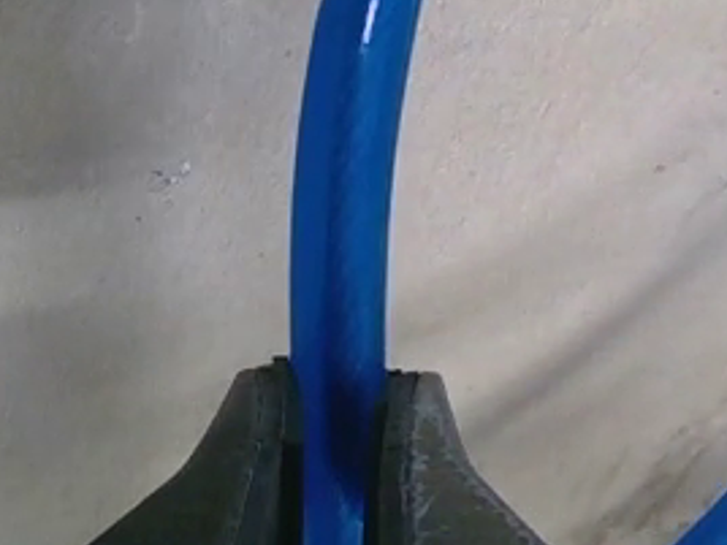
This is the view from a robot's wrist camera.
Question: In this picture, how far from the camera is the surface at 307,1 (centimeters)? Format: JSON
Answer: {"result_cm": 17.1}

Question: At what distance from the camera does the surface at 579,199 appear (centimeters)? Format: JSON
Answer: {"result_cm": 23.7}

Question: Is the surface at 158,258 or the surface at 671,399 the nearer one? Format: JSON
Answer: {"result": "surface at 158,258"}

